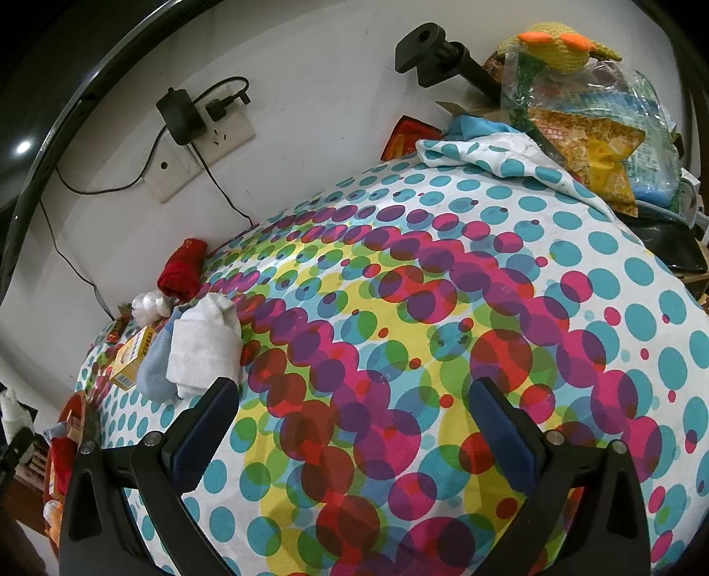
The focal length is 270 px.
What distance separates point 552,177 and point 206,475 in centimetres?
34.3

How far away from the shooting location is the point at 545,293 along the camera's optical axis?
127mm

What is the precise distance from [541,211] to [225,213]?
1.241 ft

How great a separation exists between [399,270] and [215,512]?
0.677 feet

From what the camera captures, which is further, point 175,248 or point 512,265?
point 175,248

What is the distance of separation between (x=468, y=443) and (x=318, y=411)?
0.081 meters

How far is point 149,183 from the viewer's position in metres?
0.278

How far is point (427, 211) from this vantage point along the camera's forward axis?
222 mm

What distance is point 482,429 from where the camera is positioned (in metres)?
0.090

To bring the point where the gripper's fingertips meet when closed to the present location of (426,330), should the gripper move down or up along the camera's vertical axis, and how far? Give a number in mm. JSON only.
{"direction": "up", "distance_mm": 20}

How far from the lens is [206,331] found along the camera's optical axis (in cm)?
16.8

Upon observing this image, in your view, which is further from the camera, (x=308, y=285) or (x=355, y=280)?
(x=308, y=285)

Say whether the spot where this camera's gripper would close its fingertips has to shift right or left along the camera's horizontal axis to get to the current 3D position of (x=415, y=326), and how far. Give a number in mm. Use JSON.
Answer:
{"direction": "right", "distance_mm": 34}

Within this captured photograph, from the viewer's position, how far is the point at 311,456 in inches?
4.89

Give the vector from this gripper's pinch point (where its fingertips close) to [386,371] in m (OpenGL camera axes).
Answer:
(0.016, -0.001, -0.012)

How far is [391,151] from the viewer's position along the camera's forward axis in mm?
328

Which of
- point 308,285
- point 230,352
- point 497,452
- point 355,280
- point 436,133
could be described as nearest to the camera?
point 497,452

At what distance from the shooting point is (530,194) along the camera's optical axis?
0.184m

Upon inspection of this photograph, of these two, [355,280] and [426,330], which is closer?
[426,330]

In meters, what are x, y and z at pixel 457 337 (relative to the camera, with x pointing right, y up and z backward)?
(0.055, -0.019, -0.136)

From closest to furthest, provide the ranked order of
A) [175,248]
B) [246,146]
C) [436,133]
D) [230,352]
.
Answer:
[230,352], [246,146], [436,133], [175,248]

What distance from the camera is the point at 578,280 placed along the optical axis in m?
0.120

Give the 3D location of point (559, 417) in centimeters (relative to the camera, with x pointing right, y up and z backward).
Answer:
(9.0, -5.1, -8.6)

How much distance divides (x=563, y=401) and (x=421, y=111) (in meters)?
0.368

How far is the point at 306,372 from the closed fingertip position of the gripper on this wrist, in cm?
4.6

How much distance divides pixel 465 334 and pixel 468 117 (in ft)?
0.919

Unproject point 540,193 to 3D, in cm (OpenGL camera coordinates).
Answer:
(16.0, 9.2, -17.9)
